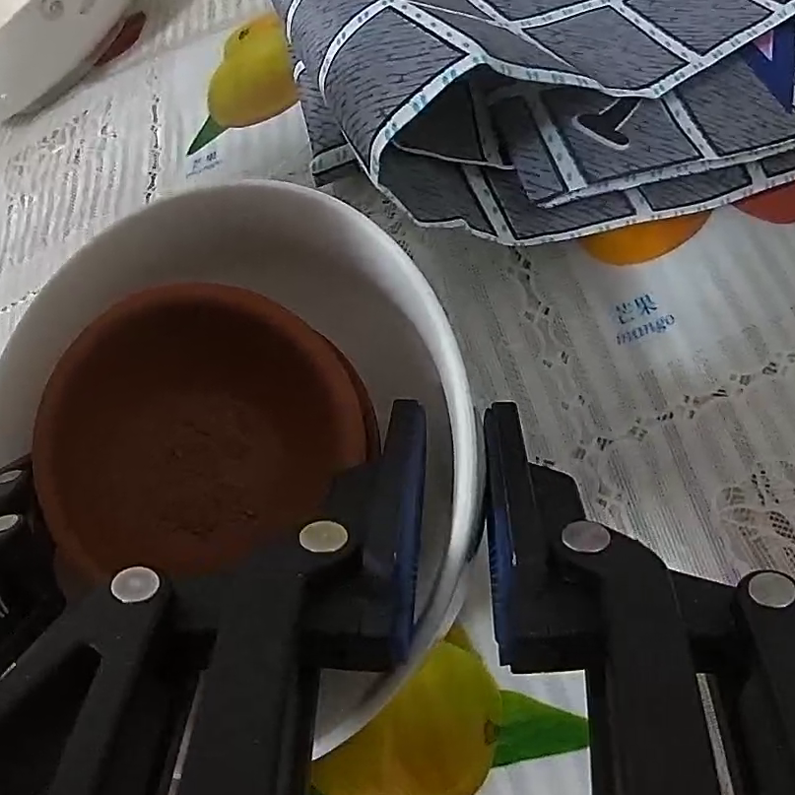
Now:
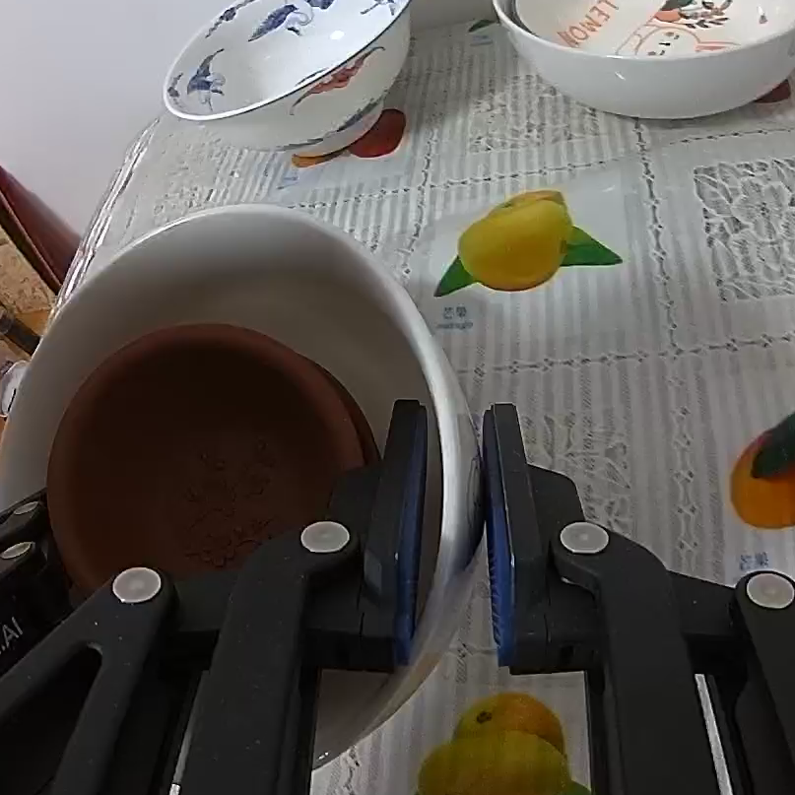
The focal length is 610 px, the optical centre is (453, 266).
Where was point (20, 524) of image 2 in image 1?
on the gripper
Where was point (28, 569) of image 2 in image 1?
on the gripper
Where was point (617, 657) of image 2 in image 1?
on the gripper
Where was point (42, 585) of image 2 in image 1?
on the gripper
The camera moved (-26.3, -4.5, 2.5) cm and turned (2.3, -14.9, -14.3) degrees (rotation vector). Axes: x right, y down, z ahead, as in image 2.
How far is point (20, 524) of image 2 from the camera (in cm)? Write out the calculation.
Same point in image 1: it moves with the camera, so can't triangulate
Depth by eye ≈ 9.7 cm
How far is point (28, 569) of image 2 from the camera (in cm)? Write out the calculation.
Same point in image 1: it moves with the camera, so can't triangulate
Depth by eye ≈ 8.1 cm
